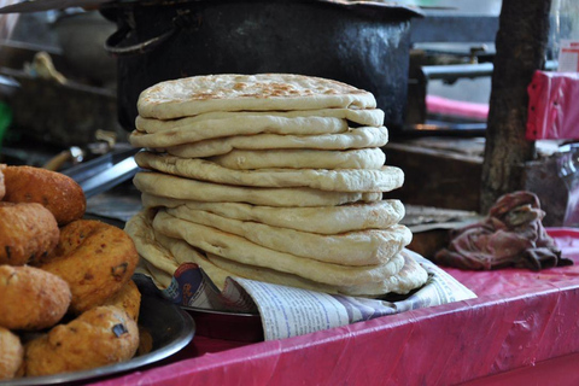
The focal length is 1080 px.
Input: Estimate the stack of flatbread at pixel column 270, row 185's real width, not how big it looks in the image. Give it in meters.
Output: Approx. 0.245 metres
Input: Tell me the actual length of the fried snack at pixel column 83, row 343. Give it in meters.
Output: Approx. 0.081 metres
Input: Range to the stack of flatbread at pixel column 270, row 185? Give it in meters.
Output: Approx. 0.883 metres
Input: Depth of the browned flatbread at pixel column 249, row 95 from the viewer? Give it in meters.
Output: Approx. 0.911 metres
